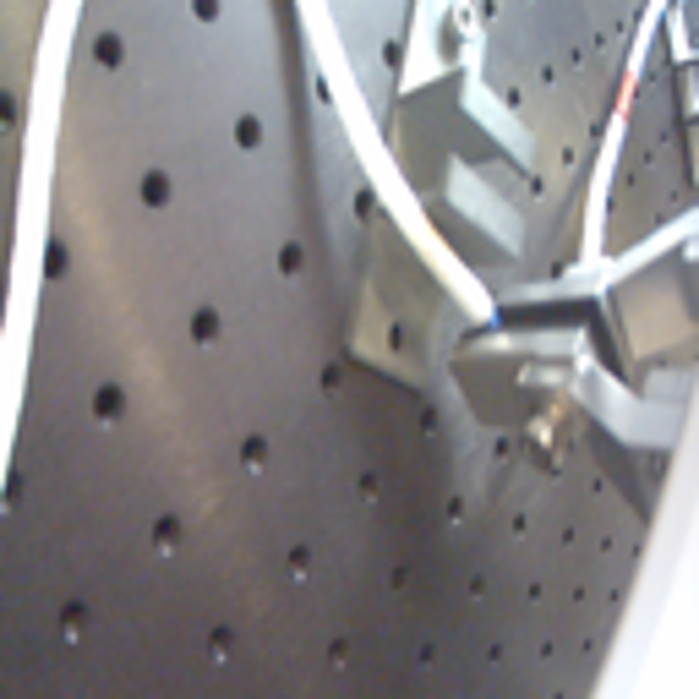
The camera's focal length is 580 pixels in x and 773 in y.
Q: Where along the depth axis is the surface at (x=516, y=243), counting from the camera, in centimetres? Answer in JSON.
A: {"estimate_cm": 13.7}
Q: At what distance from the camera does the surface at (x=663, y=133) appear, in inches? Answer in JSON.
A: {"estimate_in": 10.3}
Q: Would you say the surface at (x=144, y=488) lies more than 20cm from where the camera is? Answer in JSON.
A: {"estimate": false}
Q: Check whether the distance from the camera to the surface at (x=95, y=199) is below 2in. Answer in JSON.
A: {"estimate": false}
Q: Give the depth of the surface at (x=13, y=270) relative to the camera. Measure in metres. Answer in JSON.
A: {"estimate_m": 0.092}
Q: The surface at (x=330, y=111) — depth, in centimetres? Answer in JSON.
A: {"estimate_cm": 13.6}
